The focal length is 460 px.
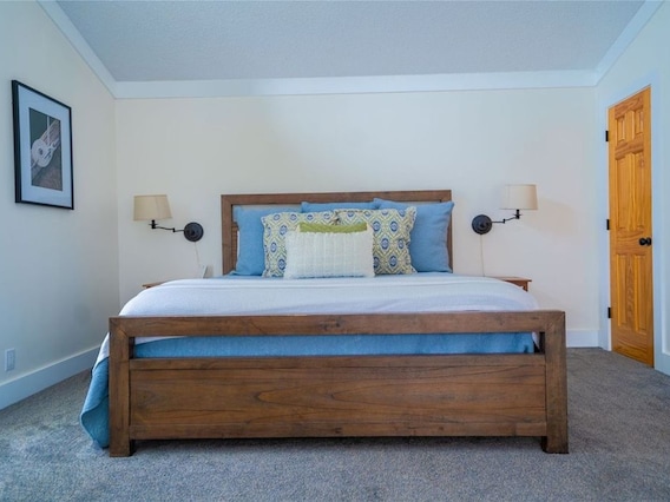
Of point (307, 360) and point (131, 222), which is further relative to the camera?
point (131, 222)

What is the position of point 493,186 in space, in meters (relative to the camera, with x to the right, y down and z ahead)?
(1.25, -0.51, 3.59)

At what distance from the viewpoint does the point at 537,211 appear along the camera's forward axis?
11.7 feet

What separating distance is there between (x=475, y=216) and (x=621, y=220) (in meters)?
1.01

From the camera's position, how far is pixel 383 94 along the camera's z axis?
11.8ft

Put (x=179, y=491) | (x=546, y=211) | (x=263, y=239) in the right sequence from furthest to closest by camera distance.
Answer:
(x=546, y=211), (x=263, y=239), (x=179, y=491)

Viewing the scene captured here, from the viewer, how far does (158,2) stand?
2893 mm

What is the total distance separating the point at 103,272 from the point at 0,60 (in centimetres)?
153

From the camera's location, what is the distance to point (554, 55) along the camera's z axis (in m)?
3.38

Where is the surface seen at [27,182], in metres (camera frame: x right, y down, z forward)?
(-1.76, -0.40, 2.62)

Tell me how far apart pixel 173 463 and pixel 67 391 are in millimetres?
1333

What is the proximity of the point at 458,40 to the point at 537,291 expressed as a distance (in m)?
1.98

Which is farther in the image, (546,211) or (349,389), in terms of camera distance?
(546,211)

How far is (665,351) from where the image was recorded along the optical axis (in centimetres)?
280

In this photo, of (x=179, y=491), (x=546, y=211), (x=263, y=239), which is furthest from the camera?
(x=546, y=211)

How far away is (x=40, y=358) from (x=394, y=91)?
305cm

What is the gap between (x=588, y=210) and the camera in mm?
3554

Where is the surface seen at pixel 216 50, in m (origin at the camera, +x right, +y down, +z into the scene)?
(-0.86, -1.45, 3.30)

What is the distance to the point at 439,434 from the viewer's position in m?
1.70

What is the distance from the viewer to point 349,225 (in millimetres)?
2725

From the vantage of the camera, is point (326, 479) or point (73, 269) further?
point (73, 269)

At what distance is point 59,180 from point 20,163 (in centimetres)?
37

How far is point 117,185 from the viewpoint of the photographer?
3.64 m
